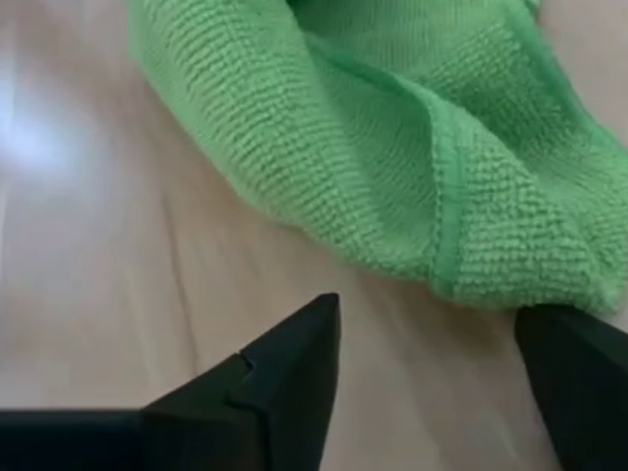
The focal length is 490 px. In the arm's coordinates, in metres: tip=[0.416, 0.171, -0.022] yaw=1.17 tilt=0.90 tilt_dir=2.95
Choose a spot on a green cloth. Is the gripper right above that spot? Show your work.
Green cloth: pixel (356, 77)
Spot straight below the gripper: (429, 310)
Gap right in the image ≈ -0.014 m
Gap up in the image ≈ 0.062 m
Image right, in the arm's axes = (cos(yaw), sin(yaw)) = (cos(1.17), sin(1.17)) = (0.390, 0.921)
Image up, in the arm's axes = (-sin(yaw), cos(yaw)) = (-0.921, 0.390)
Move = gap right * image right + gap up * image up = -0.014 * (0.390, 0.921) + 0.062 * (-0.921, 0.390) = (-0.063, 0.011) m
Goal = tip + move = (0.416, 0.171) + (-0.063, 0.011) = (0.353, 0.182) m
Length of the move = sqrt((-0.063)^2 + 0.011^2) = 0.064 m
Lined up (within 0.02 m)? 0.064 >= 0.02, so no
